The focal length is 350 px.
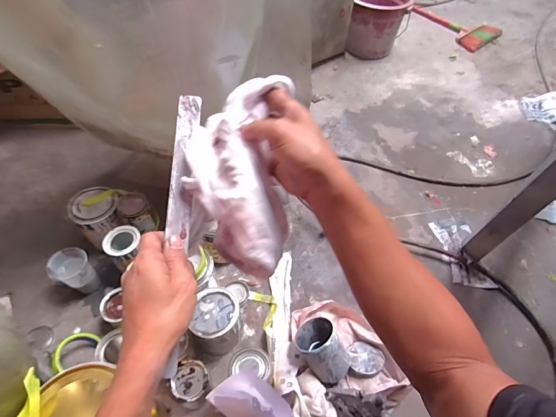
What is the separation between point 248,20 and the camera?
56.9cm

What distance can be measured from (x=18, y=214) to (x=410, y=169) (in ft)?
3.741

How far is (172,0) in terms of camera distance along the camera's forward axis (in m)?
0.536

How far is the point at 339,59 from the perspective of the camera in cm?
146.1

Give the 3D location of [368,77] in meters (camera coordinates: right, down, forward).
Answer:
(0.374, -0.541, 1.427)

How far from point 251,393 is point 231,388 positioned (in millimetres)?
34

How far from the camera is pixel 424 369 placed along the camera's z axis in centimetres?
32.4

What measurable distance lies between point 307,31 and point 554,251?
0.892m

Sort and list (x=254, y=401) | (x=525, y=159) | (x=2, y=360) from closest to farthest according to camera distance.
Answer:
1. (x=2, y=360)
2. (x=254, y=401)
3. (x=525, y=159)

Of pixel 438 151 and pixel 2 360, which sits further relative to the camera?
pixel 438 151

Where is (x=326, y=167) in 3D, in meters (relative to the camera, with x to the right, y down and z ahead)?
(0.045, -0.038, 0.325)

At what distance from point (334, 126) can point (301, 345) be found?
76.3cm

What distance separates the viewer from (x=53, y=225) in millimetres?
997

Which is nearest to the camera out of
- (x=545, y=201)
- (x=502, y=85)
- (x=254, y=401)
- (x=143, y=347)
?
(x=143, y=347)

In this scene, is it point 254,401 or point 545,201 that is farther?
point 545,201

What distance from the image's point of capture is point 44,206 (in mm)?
1014

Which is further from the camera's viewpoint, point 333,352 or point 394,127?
point 394,127

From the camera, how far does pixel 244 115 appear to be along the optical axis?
1.257 feet

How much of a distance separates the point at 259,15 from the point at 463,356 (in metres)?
0.576

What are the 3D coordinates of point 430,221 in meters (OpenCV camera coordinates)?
(0.427, 0.037, 0.957)

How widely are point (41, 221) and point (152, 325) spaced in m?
0.884

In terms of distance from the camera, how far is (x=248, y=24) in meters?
0.572

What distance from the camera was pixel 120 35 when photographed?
1.743ft
